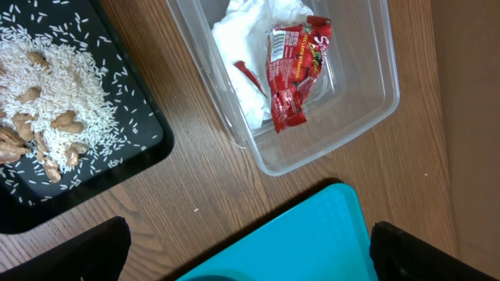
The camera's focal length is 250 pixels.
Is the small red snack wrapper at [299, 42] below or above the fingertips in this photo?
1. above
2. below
1. above

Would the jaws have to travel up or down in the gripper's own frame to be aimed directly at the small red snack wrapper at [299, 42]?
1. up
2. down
1. up

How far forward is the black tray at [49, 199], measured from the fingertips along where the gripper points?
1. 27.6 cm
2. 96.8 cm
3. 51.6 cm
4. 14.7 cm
4. 14.7 cm

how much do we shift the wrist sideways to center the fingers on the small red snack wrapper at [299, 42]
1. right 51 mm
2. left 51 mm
1. right 51 mm

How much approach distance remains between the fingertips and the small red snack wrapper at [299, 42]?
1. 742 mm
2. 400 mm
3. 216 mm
3. 216 mm

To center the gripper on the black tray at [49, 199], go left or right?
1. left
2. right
1. left

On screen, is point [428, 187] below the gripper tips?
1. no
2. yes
1. no

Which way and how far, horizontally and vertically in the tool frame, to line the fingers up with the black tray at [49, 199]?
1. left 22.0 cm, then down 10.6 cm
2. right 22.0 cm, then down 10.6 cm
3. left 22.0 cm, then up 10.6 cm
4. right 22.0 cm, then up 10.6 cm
1. left 22.0 cm, then down 10.6 cm

